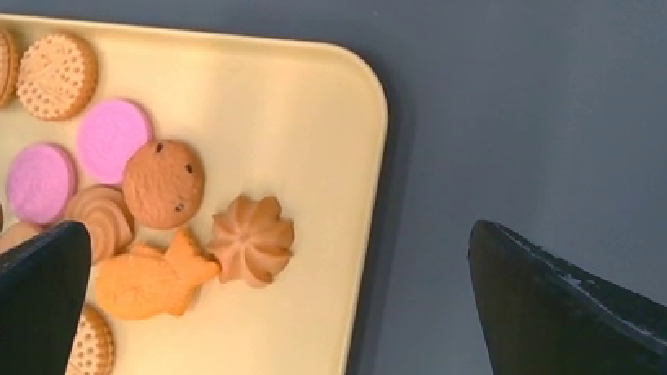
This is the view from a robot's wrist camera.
Working up from the photo's lower edge, would the brown round cookie at pixel (165, 176) be met sooner than the tan cookie at pixel (59, 62)? Yes
If the brown round cookie at pixel (165, 176) and the tan cookie at pixel (59, 62) were swept leftward together in the camera's view, which of the tan cookie at pixel (59, 62) or the brown round cookie at pixel (165, 176) would be at the back, liable to be bumped from behind? The brown round cookie
Turn the picture a quarter turn counterclockwise: would the brown round cookie at pixel (165, 176) be below or above the tan cookie at pixel (59, 62)? Above
Would tapping the orange fish-shaped cookie at pixel (142, 282) from the left move it closer to the middle of the image? Yes
